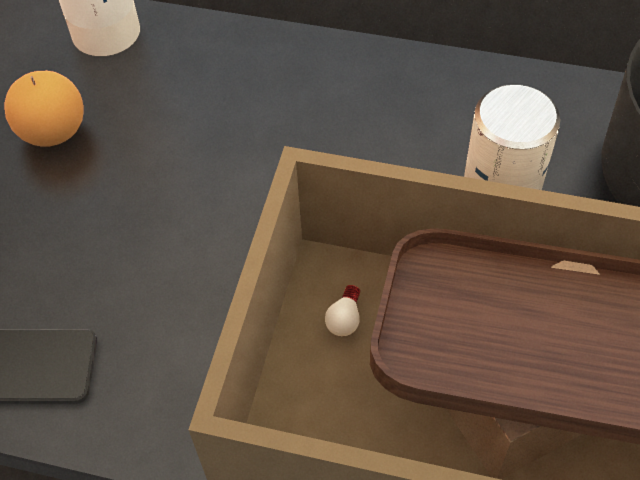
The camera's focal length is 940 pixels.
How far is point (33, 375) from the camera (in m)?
0.80
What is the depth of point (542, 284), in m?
0.73
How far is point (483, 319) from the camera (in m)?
0.70
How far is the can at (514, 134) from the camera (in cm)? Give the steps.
Real size ≈ 7.2 cm
Edges: (472, 127), (554, 141)
Apparent size = sqrt((554 - 472)^2 + (141 - 127)^2) = 83 px
Depth = focal length * real size / apparent size = 940 * 7.2 / 83 = 81.5 cm
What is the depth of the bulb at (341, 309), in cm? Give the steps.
Real size ≈ 2.5 cm
Edges: (328, 309), (357, 310)
Apparent size = sqrt((357 - 328)^2 + (310 - 309)^2) = 29 px
Depth = focal length * real size / apparent size = 940 * 2.5 / 29 = 81.0 cm
